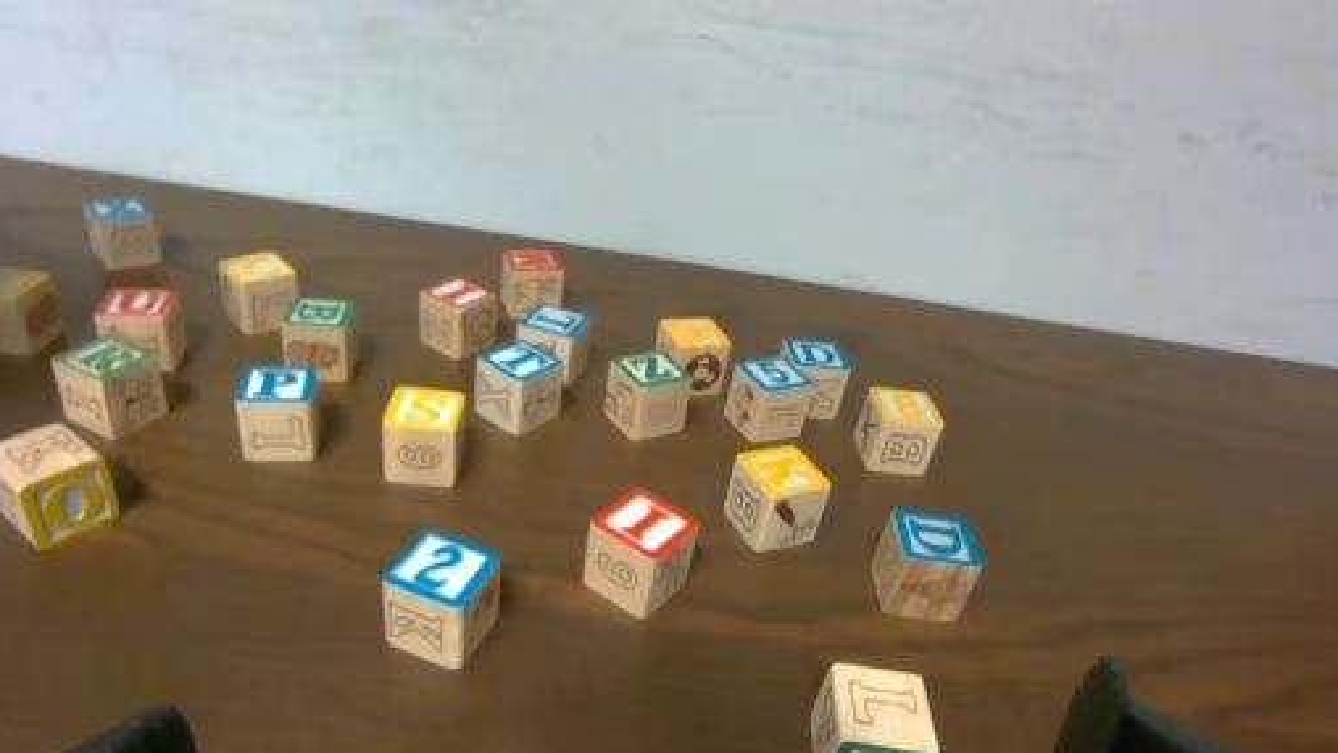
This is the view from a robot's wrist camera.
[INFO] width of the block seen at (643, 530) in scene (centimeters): 4
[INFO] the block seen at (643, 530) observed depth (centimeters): 31
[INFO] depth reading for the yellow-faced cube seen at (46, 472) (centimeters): 29
